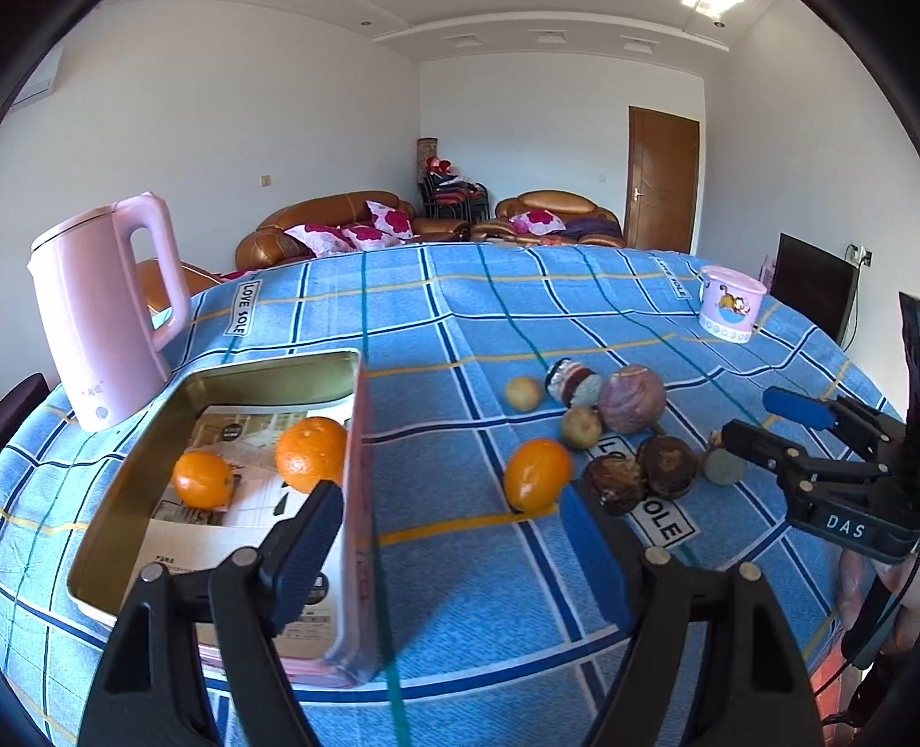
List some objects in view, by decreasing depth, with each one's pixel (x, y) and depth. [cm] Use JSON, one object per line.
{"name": "brown leather sofa", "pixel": [567, 205], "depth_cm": 323.1}
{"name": "brown wooden door", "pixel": [660, 212], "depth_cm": 319.8}
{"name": "pink floral pillow", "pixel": [539, 222], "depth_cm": 304.5}
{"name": "pink floral pillow", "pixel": [393, 222], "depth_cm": 280.8}
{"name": "pink floral pillow", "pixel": [363, 237], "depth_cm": 232.8}
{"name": "pink floral pillow", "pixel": [322, 241], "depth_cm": 199.0}
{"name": "brown leather sofa", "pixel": [268, 246], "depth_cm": 197.9}
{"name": "pink plastic cup", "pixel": [731, 300], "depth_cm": 33.3}
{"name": "small round potato", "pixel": [524, 393], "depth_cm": 24.1}
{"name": "small round potato", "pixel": [582, 429], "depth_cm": 20.5}
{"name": "purple onion", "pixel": [633, 397], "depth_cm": 19.8}
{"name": "dark brown dried fruit", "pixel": [670, 466], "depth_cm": 17.0}
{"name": "orange fruit", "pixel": [311, 450], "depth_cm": 16.9}
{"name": "orange fruit", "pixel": [536, 474], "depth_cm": 16.8}
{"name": "dark brown dried fruit", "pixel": [617, 480], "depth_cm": 16.6}
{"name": "orange fruit", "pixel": [202, 480], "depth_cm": 15.8}

